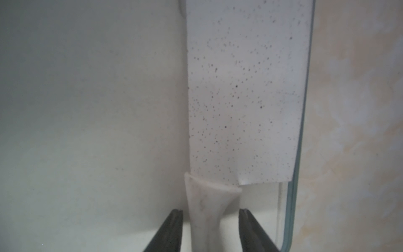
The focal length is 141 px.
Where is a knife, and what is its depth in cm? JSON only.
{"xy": [244, 98], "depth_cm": 8.4}
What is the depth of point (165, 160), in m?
0.087
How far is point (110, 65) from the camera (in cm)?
7.3
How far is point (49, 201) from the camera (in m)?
0.084
